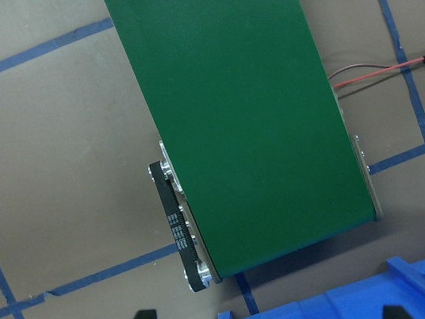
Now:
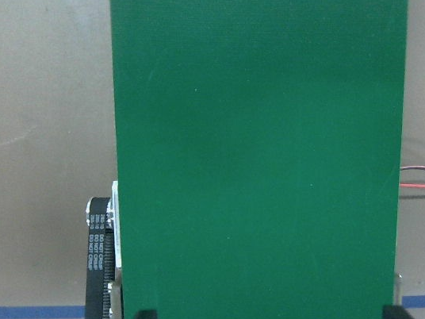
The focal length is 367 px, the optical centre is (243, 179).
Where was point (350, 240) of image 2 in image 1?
[310, 120]
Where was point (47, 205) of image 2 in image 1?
[121, 187]
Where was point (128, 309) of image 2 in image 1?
[195, 212]
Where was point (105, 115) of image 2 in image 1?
[136, 115]
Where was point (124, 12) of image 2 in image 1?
[129, 39]
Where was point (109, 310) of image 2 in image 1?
[185, 220]
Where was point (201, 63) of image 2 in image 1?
[183, 50]
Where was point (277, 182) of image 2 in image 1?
[252, 102]
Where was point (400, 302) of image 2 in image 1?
[359, 148]
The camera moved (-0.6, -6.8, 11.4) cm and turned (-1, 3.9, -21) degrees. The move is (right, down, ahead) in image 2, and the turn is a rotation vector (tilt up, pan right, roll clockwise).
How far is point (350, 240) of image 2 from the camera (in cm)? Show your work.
Match in image 1: (310, 120)
Lens distortion: small
Without the rotation = (310, 120) rotated by (1, -3.9, 21) degrees = (303, 137)
Parallax in y = 137 − 240 = -103 px
Pixels from centre = 137 − 179 = -42 px
Depth = (focal length × move down − pixels from centre × move ahead) ÷ parallax = (367 × (-6.8) − (-42) × 11.4) ÷ (-103) = (-2495.6 − (-478.8)) ÷ (-103) = -2016.8 ÷ (-103) = 19.6 cm
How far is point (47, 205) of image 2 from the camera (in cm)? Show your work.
Match in image 1: (121, 187)
Lens distortion: small
Without the rotation = (121, 187) rotated by (1, -3.9, 21) degrees = (100, 131)
Parallax in y = 131 − 205 = -74 px
Pixels from centre = 131 − 179 = -48 px
Depth = (focal length × move down − pixels from centre × move ahead) ÷ parallax = (367 × (-6.8) − (-48) × 11.4) ÷ (-74) = (-2495.6 − (-547.2)) ÷ (-74) = -1948.4 ÷ (-74) = 26.3 cm
